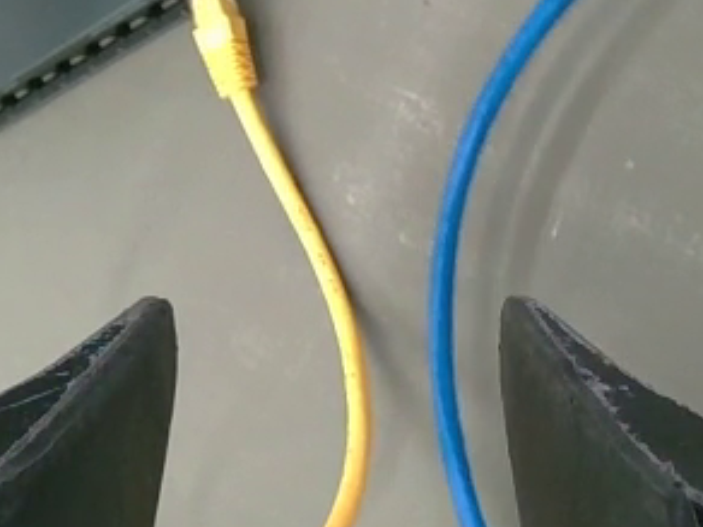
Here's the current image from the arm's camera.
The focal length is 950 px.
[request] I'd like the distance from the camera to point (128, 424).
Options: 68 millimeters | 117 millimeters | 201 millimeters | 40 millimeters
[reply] 117 millimeters
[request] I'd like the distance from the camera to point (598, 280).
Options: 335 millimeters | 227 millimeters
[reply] 227 millimeters
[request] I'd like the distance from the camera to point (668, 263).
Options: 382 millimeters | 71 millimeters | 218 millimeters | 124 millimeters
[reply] 218 millimeters
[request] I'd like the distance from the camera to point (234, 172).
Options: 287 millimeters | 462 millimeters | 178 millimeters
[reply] 287 millimeters
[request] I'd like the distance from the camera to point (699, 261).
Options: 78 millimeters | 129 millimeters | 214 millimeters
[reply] 214 millimeters
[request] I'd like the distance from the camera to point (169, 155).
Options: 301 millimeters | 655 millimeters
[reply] 301 millimeters
